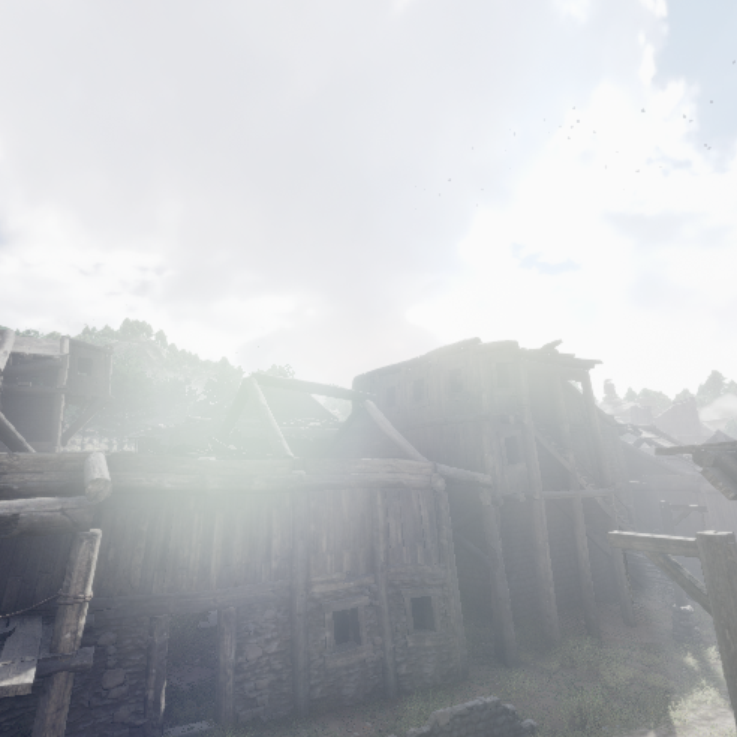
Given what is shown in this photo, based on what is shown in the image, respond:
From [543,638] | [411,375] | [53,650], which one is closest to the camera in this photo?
[53,650]

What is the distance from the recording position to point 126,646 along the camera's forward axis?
10.3 m

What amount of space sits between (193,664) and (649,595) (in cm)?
2015

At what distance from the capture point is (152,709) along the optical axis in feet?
33.7

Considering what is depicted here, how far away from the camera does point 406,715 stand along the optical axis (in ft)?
39.4

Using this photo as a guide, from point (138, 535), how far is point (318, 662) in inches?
211

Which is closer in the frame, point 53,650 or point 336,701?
point 53,650

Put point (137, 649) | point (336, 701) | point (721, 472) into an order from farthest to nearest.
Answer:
point (336, 701) → point (137, 649) → point (721, 472)

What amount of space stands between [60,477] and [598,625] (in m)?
18.3

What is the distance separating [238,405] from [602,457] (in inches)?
605

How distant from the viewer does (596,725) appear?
1133cm

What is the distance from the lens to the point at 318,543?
1288cm

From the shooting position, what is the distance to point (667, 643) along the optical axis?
1759 cm

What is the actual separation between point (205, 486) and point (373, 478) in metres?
4.67

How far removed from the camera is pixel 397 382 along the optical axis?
72.7 feet

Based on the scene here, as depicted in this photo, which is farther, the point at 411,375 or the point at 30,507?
the point at 411,375

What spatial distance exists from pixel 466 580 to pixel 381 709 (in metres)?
8.94

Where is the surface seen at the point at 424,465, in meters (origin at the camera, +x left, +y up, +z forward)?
(-1.77, -3.01, 15.12)

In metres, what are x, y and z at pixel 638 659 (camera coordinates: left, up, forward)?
(-8.73, -9.38, 15.94)

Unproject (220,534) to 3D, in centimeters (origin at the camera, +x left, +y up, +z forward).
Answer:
(349, -393, 1176)

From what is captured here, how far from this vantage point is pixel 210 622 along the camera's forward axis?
16502 millimetres

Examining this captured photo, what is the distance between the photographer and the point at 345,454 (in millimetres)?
20267
